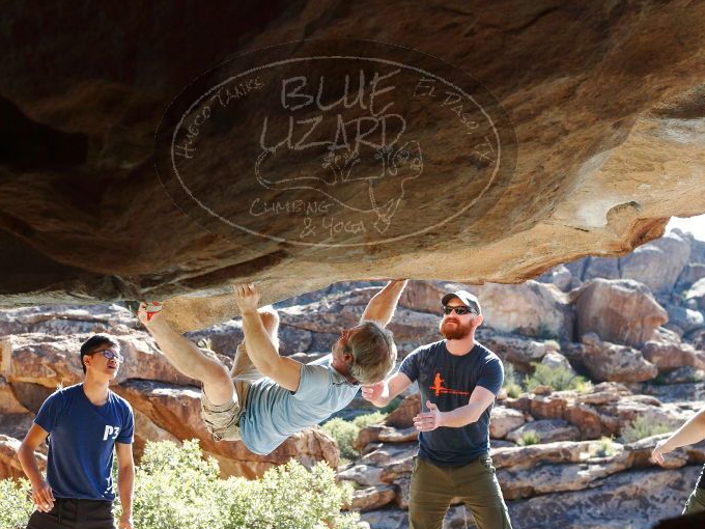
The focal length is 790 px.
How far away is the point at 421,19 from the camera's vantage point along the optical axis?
2.43 metres

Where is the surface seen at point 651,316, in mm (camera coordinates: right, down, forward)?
(11289, 1976, 29988)

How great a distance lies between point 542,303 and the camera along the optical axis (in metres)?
30.5

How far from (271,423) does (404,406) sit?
1609 centimetres

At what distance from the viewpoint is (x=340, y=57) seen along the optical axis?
2.51 m

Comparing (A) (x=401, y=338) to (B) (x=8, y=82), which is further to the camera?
(A) (x=401, y=338)

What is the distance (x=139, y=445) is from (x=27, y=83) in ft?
41.0

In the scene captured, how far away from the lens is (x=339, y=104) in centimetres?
265

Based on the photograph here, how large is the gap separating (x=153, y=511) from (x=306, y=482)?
2154mm

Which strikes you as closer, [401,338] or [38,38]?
[38,38]

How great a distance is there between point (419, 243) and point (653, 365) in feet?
85.1

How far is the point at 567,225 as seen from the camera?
5176mm

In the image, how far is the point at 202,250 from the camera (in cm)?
322

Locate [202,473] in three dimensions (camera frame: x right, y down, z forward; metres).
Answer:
(-1.87, 2.61, 9.82)

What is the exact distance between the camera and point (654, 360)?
28.2 m

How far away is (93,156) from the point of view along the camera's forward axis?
103 inches

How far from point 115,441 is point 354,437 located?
55.3 feet

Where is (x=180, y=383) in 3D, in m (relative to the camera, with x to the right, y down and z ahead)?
(-3.26, 2.25, 14.89)

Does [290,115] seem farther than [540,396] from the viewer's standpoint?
No

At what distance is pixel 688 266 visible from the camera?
4028cm

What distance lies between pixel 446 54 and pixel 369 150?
466 millimetres

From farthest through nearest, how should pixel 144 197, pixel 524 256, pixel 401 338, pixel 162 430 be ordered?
pixel 401 338 → pixel 162 430 → pixel 524 256 → pixel 144 197

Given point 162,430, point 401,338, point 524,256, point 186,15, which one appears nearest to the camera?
point 186,15
